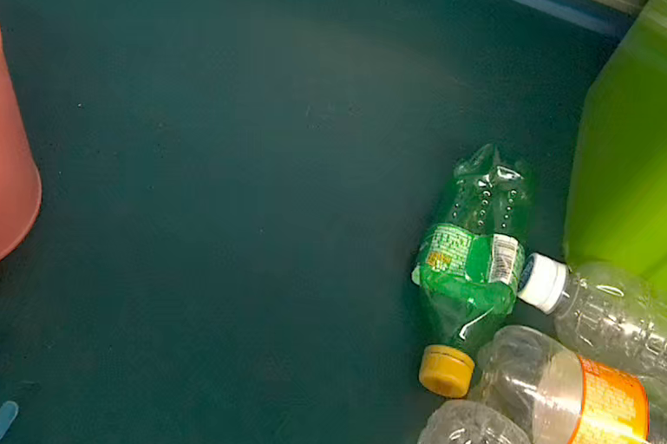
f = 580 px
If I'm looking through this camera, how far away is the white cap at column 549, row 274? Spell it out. thirty-seven centimetres
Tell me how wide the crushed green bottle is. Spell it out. six centimetres
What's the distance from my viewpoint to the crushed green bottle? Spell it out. thirty-seven centimetres
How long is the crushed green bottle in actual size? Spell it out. fifteen centimetres
